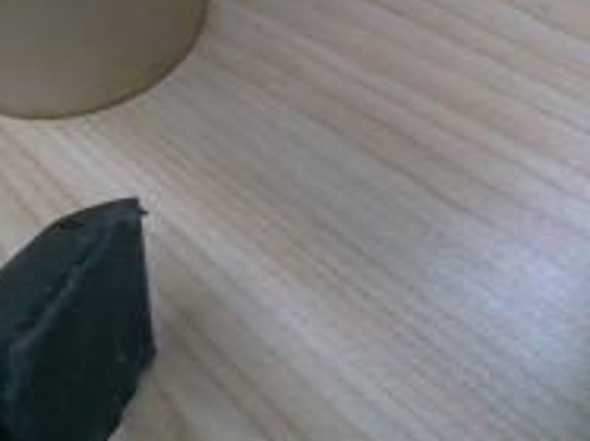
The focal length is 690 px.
Q: distance from camera to the point at column 219, row 187, in mm? Leave out the unit.
A: 116
Q: distance camera the point at column 509, row 266
Measure in mm. Leave out the unit.
A: 107
Q: closest to cam between the point at column 134, row 357 and the point at column 377, row 140?
A: point at column 134, row 357
Q: So how far away from us is the point at column 465, row 357 in this picture, in mm? Leave out the unit.
A: 101
Q: Tell me the distance from the viewpoint to the point at column 137, row 33. Measure in mm. Leave out the unit.
A: 114
Q: If I'm looking through this camera, how far away is the point at column 159, row 344, in mm? Leave out the unit.
A: 105
